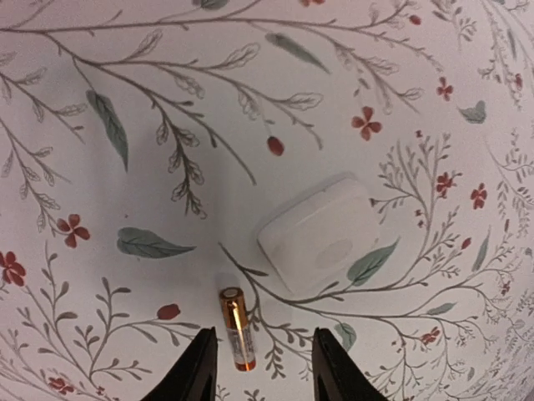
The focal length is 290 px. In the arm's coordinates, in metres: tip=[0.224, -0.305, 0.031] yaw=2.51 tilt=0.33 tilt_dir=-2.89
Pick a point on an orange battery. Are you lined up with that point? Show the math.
Orange battery: pixel (232, 296)
Where the gripper would land: (251, 303)
Offset right in the image ≈ -0.010 m
Offset up in the image ≈ 0.008 m
Image right, in the arm's axes = (cos(yaw), sin(yaw)) = (cos(2.51), sin(2.51)) = (-0.807, 0.590)
Image up, in the arm's axes = (-sin(yaw), cos(yaw)) = (-0.590, -0.807)
Move = offset right × image right + offset up × image up = -0.010 × (-0.807, 0.590) + 0.008 × (-0.590, -0.807) = (0.003, -0.012) m
Target = tip + move = (0.224, -0.305) + (0.003, -0.012) = (0.227, -0.317) m
Length of the move = √(0.003² + (-0.012)²) = 0.012 m
Lined up (within 0.02 m)? 0.012 < 0.02, so yes
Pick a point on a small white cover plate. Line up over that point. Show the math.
Small white cover plate: pixel (315, 240)
Where the gripper would land: (251, 303)
Offset right in the image ≈ 0.027 m
Offset up in the image ≈ 0.029 m
Image right, in the arm's axes = (cos(yaw), sin(yaw)) = (cos(2.51), sin(2.51)) = (-0.807, 0.590)
Image up, in the arm's axes = (-sin(yaw), cos(yaw)) = (-0.590, -0.807)
Move = offset right × image right + offset up × image up = 0.027 × (-0.807, 0.590) + 0.029 × (-0.590, -0.807) = (-0.039, -0.007) m
Target = tip + move = (0.224, -0.305) + (-0.039, -0.007) = (0.185, -0.312) m
Length of the move = √((-0.039)² + (-0.007)²) = 0.040 m
Lined up before moving (within 0.02 m)? 0.040 ≥ 0.02, so no
